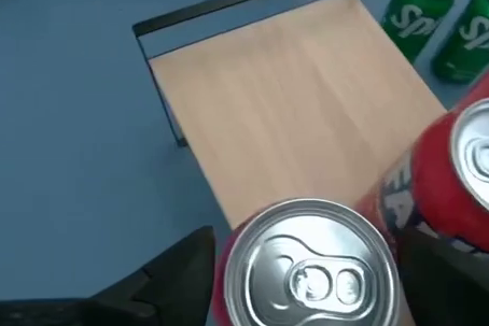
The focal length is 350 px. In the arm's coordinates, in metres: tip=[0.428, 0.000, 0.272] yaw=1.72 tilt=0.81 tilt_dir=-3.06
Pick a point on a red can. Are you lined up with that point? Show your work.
Red can: pixel (308, 284)
Where the gripper would land if lowered vertically: (310, 242)
Gap right in the picture ≈ -0.002 m
Gap up in the picture ≈ -0.015 m
Picture right, in the arm's axes = (cos(yaw), sin(yaw)) = (cos(1.72), sin(1.72)) = (-0.149, 0.989)
Picture up, in the arm's axes = (-sin(yaw), cos(yaw)) = (-0.989, -0.149)
Move = gap right × picture right + gap up × picture up = -0.002 × (-0.149, 0.989) + (-0.015) × (-0.989, -0.149) = (0.015, 0.000) m
Goal = tip + move = (0.428, 0.000) + (0.015, 0.000) = (0.443, 0.000) m
Length of the move = √(0.015² + 0.000²) = 0.015 m
Lined up (within 0.02 m)? 0.015 < 0.02, so yes
